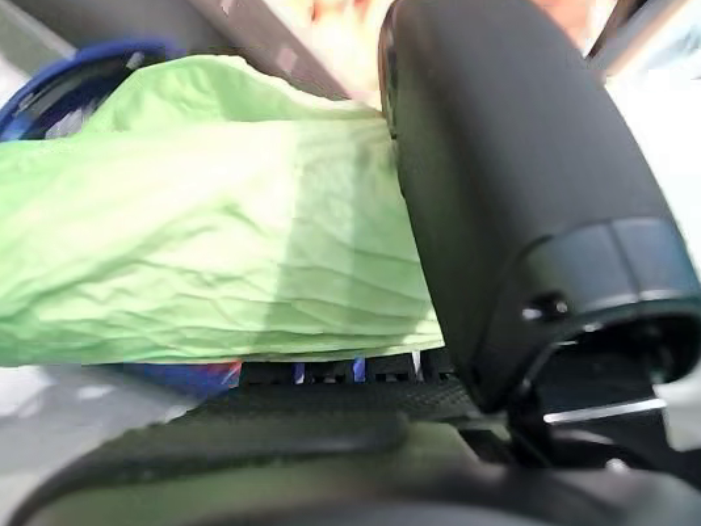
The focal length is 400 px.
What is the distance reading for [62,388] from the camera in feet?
1.93

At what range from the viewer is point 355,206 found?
3.75 inches

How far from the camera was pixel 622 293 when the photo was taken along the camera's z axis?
4.3 centimetres

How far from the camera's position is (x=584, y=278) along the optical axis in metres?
0.04

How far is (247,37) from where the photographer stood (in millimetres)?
441

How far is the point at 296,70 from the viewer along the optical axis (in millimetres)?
453

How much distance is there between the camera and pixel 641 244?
0.149ft

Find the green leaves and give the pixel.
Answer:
(206, 265)

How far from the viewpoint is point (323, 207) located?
9.6 centimetres
